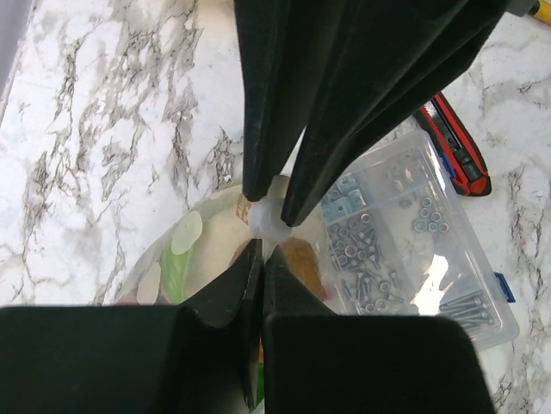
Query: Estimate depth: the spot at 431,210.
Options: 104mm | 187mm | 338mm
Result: 338mm
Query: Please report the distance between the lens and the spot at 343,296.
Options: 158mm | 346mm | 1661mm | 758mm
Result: 346mm
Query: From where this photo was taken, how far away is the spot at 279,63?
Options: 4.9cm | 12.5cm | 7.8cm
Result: 7.8cm
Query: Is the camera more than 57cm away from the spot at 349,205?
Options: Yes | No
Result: No
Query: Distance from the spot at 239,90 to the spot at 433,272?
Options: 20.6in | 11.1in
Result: 11.1in
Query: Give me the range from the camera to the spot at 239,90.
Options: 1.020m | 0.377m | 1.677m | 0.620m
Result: 0.377m
